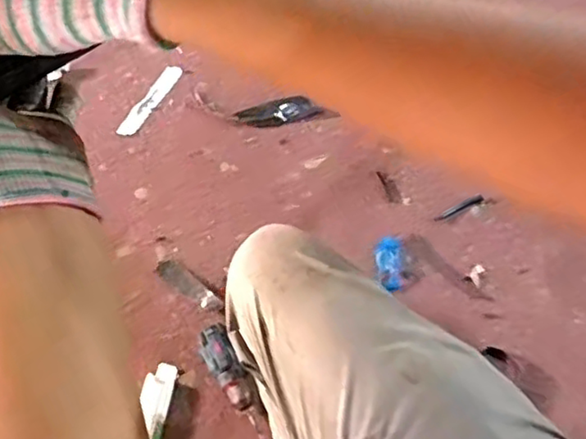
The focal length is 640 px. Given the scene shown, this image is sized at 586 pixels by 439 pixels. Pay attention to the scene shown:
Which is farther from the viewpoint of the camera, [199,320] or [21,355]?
[199,320]

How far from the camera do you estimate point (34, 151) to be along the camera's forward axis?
0.866 feet

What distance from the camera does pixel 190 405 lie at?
1.155 meters

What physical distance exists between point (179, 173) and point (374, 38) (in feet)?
3.882

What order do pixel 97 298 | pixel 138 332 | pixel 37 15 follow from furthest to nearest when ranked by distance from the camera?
pixel 138 332 → pixel 97 298 → pixel 37 15

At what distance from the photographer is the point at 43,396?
0.253 m

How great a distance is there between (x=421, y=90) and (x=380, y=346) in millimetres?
351

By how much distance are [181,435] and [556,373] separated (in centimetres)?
64.3

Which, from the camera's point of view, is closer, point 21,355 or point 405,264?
point 21,355

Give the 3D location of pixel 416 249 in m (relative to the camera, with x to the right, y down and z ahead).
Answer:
(0.237, 0.053, 1.338)

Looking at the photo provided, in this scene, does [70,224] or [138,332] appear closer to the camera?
[70,224]

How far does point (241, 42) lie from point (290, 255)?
416 millimetres

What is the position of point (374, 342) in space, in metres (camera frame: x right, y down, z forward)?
(0.067, 0.105, 0.596)

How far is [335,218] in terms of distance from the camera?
138.7 cm

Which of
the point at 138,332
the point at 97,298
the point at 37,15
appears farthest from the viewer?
the point at 138,332

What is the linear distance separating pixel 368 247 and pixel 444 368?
81.1 cm

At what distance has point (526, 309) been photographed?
4.135 ft

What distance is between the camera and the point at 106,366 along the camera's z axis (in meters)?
0.266

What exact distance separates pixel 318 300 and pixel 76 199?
0.386 meters

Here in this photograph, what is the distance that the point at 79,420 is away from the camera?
0.257 metres

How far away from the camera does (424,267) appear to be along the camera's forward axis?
1329 millimetres

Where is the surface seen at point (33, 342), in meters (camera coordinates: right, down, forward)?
(-0.104, 0.049, 0.252)

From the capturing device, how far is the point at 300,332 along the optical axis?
62.4 centimetres
